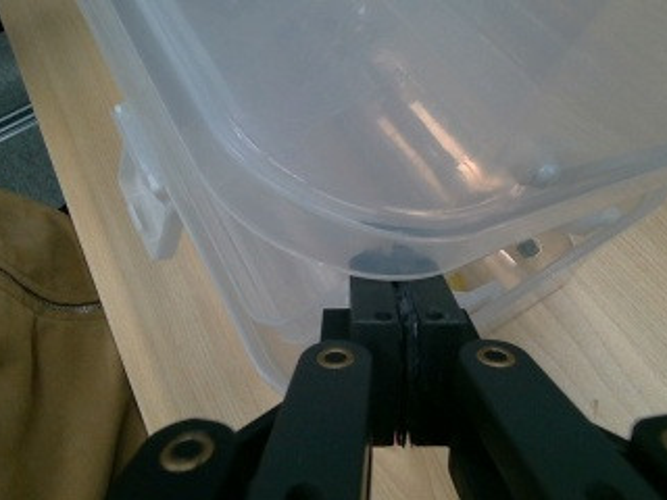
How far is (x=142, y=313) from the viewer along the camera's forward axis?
0.30m

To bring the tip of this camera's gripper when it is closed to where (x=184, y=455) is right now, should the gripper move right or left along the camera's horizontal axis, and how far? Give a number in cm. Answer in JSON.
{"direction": "left", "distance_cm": 3.2}

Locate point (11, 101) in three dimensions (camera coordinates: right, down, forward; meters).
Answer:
(-0.918, -0.426, 1.323)

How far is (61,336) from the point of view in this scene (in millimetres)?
320

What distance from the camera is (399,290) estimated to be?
9.9 centimetres

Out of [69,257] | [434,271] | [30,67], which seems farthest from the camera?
[30,67]

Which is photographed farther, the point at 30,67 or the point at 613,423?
the point at 30,67

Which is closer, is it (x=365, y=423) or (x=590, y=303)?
(x=365, y=423)

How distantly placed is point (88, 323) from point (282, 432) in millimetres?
334

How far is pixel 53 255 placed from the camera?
35.5cm

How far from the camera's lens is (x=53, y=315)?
12.98 inches

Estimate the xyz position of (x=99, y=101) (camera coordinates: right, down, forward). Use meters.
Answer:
(-0.196, -0.125, 0.387)

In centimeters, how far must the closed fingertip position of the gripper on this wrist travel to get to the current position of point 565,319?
18.5

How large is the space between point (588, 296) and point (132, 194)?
0.27 metres

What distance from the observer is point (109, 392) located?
0.979ft

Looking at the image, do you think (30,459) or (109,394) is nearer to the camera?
(30,459)

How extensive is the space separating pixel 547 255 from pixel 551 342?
0.05 m

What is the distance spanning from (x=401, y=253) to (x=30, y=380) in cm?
26.4

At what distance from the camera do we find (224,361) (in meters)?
0.28

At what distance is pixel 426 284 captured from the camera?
0.10 metres

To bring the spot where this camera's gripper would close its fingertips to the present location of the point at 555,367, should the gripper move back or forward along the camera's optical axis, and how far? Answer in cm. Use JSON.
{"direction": "forward", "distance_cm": 12.9}

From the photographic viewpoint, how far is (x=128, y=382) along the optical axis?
1.009ft

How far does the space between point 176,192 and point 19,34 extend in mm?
368

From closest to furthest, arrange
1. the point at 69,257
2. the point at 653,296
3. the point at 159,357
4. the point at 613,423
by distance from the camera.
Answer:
the point at 613,423 → the point at 653,296 → the point at 159,357 → the point at 69,257

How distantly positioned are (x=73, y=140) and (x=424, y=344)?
386 mm

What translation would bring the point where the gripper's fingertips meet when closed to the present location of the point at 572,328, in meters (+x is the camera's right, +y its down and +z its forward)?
(0.120, 0.037, 0.136)

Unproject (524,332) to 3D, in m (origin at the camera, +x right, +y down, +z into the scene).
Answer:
(0.108, 0.046, 0.251)
